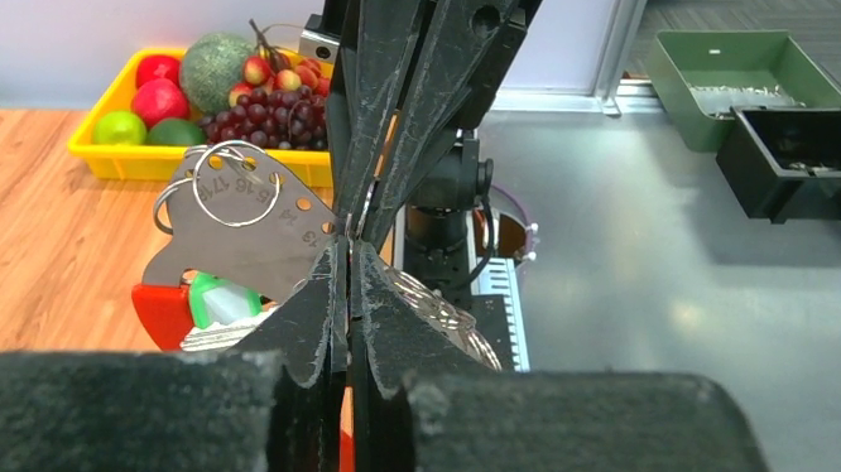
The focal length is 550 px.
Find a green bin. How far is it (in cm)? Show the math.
Location: (716, 70)
Edge pixels: (661, 100), (803, 53)
Apparent span = sqrt((803 - 661)^2 + (100 - 53)^2) = 150 px
Actual span: about 21.4 cm
Distance = focal length * actual span / apparent span = 550 * 21.4 / 150 = 78.5 cm
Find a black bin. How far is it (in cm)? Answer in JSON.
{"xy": [798, 153], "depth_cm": 66.8}
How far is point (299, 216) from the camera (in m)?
0.151
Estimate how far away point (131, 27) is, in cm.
82.5
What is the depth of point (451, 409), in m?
0.032
